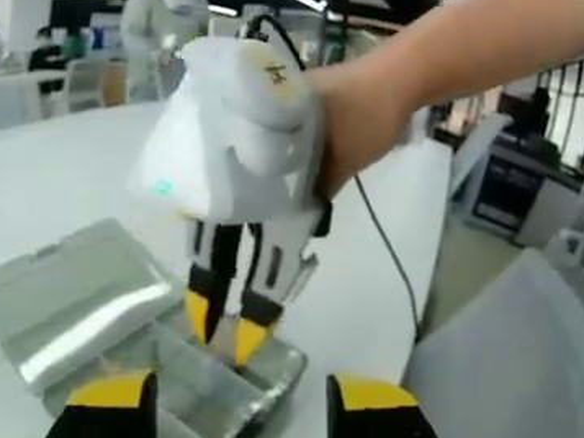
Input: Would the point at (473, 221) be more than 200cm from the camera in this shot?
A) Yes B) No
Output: A
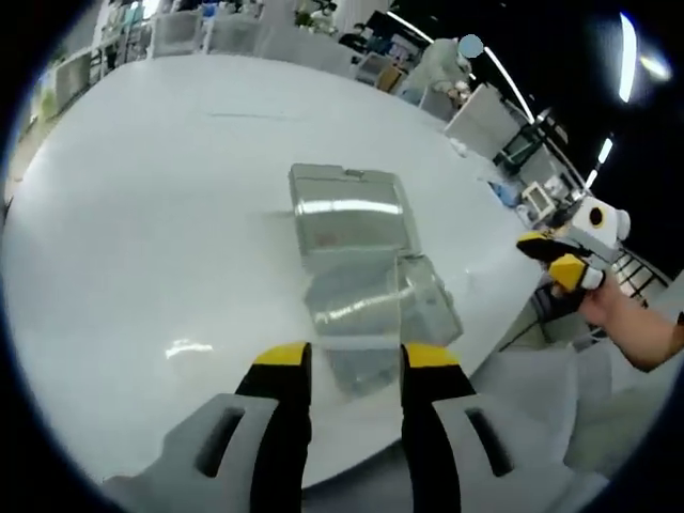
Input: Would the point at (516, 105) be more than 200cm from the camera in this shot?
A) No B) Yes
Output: B
